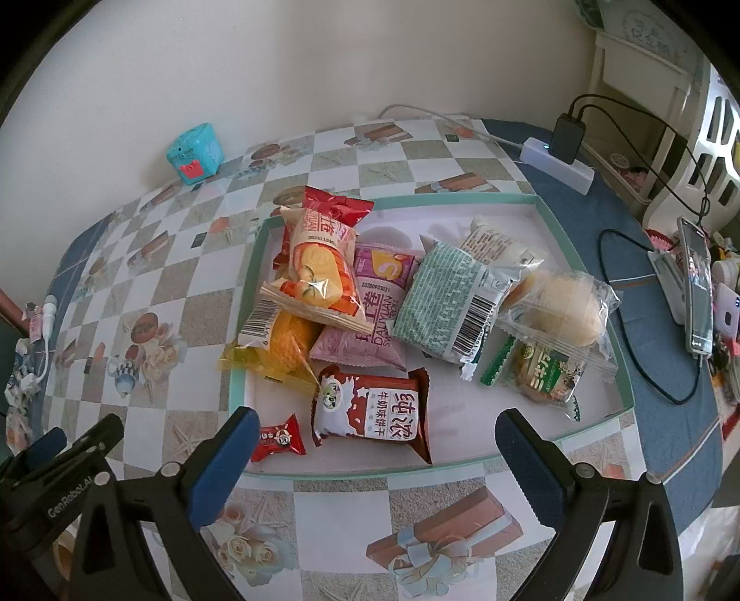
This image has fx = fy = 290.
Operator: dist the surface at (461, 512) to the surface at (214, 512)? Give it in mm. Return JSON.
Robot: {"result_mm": 155}
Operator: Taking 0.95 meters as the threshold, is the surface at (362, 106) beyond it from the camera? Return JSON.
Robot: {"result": false}
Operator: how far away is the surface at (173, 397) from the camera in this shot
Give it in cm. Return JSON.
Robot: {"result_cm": 20.9}
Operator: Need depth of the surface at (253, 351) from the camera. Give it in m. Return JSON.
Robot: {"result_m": 0.170}
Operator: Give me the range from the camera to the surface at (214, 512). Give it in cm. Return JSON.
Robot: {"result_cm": 6.1}
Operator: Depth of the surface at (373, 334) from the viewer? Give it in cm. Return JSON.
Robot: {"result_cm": 18.2}
